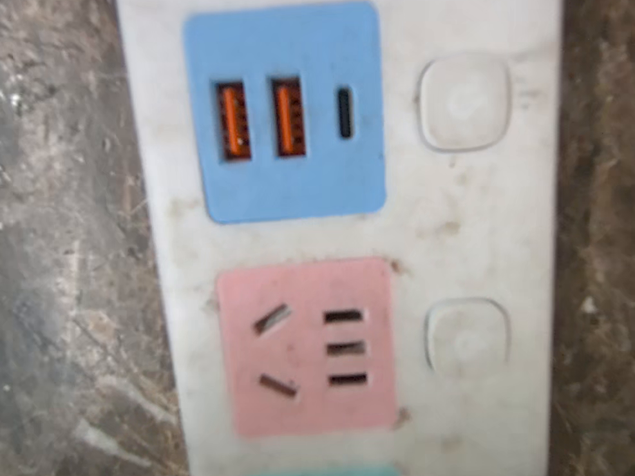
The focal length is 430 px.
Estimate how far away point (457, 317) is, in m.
0.09
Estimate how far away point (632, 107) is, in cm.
10.6
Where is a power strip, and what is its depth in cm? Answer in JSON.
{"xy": [344, 39], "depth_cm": 7.5}
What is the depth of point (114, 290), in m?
0.12
